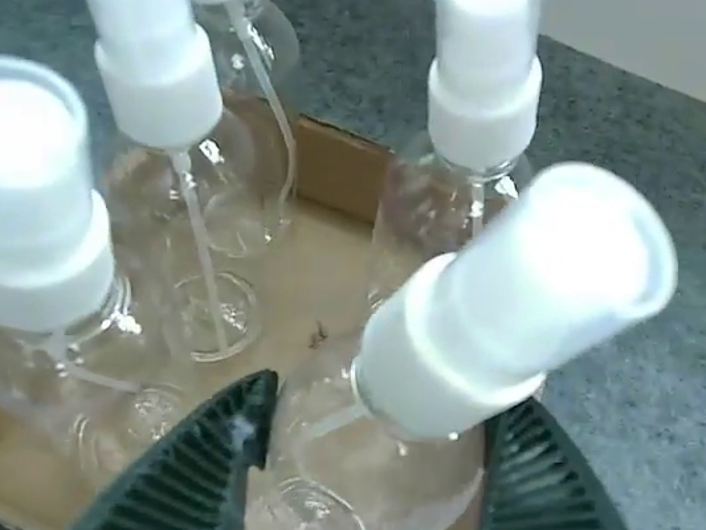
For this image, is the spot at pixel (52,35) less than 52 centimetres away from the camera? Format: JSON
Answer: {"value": true}
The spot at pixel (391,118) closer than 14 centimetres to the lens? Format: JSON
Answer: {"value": false}
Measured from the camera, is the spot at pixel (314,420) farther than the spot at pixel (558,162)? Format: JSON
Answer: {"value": false}
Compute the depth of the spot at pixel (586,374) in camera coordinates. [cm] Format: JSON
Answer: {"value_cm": 22.3}
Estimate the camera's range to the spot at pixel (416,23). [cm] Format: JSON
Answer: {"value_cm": 32.3}
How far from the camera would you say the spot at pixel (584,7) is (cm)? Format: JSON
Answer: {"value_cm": 30.6}
